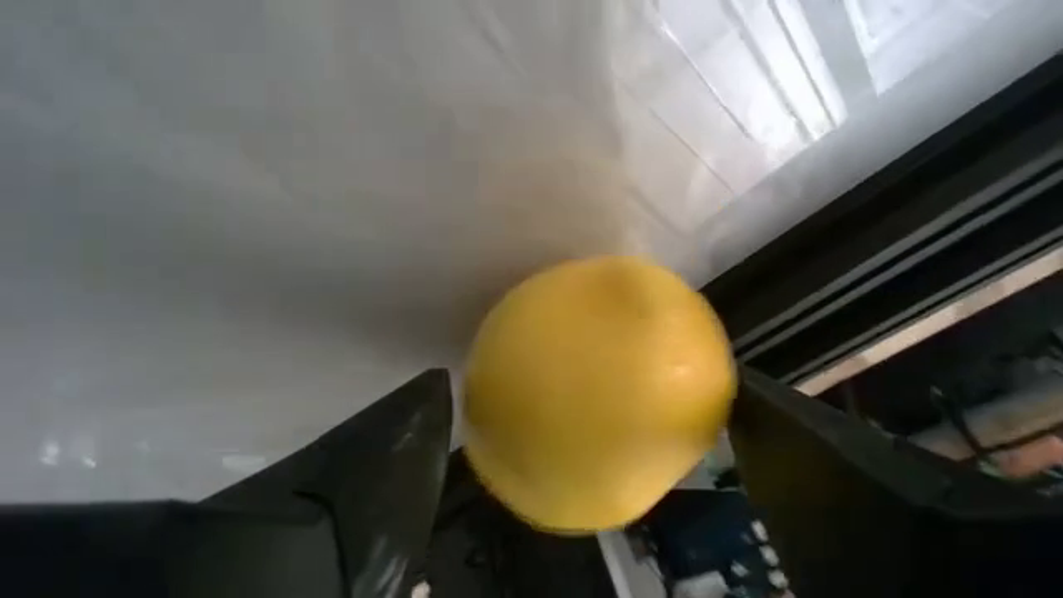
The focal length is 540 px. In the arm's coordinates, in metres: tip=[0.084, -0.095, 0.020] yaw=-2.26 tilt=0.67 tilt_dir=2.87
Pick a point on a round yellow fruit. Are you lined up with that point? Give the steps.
Round yellow fruit: at (600, 391)
Going straight down, the gripper lands at: (590, 395)
Offset right in the picture ≈ -0.001 m
Offset up in the picture ≈ 0.014 m
Picture right, in the arm's axes = (cos(yaw), sin(yaw)) = (cos(-2.26), sin(-2.26)) = (-0.636, -0.772)
Picture up, in the arm's axes = (-sin(yaw), cos(yaw)) = (0.772, -0.636)
Move = offset right × picture right + offset up × picture up = -0.001 × (-0.636, -0.772) + 0.014 × (0.772, -0.636) = (0.011, -0.008) m
Target = tip + move = (0.084, -0.095) + (0.011, -0.008) = (0.095, -0.103) m
Distance to move = √(0.011² + (-0.008)²) = 0.014 m
Lined up (within 0.02 m)? 0.014 < 0.02, so yes
